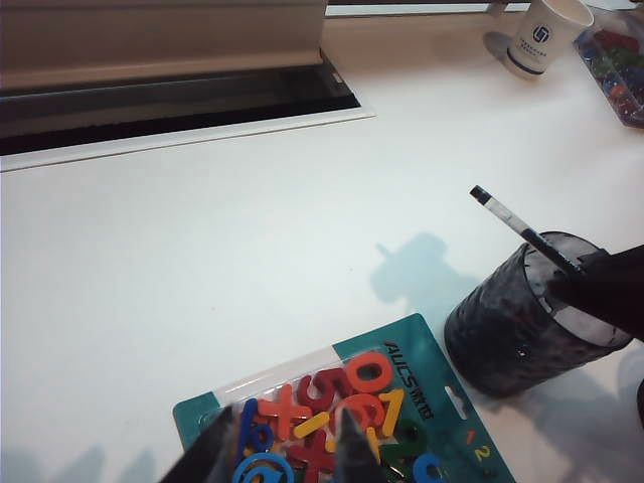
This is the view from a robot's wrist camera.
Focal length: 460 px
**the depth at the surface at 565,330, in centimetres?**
The surface at 565,330 is at a depth of 24 cm.

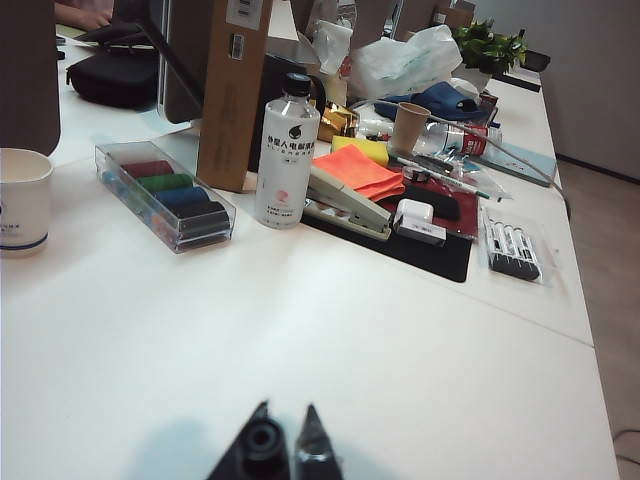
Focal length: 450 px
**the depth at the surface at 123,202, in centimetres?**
The surface at 123,202 is at a depth of 56 cm.

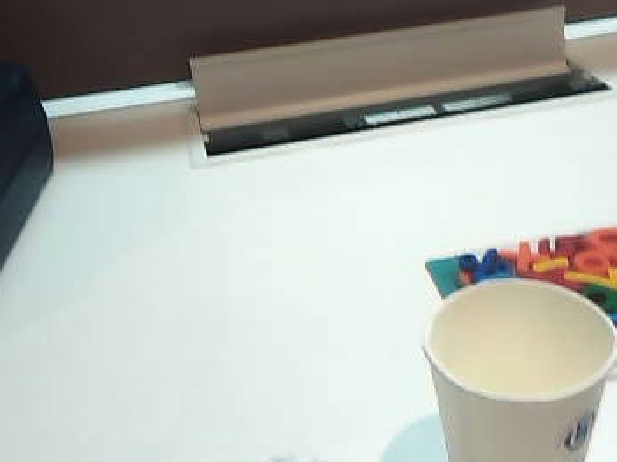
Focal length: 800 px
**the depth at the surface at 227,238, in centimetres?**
The surface at 227,238 is at a depth of 56 cm.

